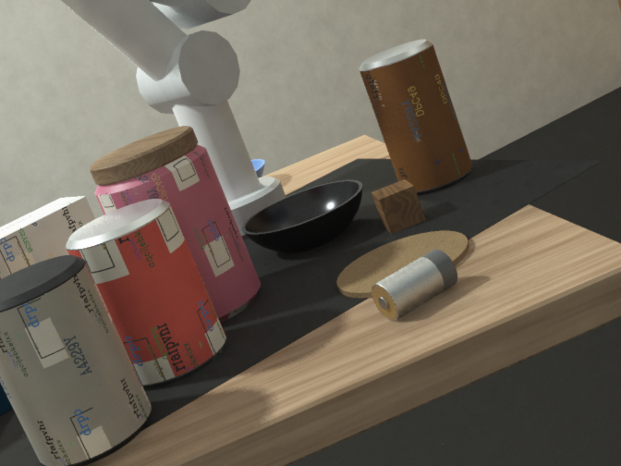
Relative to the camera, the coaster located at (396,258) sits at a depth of 70 cm.
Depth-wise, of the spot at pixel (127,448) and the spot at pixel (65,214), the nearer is the spot at pixel (127,448).
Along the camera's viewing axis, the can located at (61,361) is 55 cm out.
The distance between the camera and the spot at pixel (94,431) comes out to 56 cm.
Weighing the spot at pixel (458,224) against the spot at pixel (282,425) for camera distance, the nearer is the spot at pixel (282,425).
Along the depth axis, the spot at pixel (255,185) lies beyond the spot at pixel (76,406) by 38 cm.
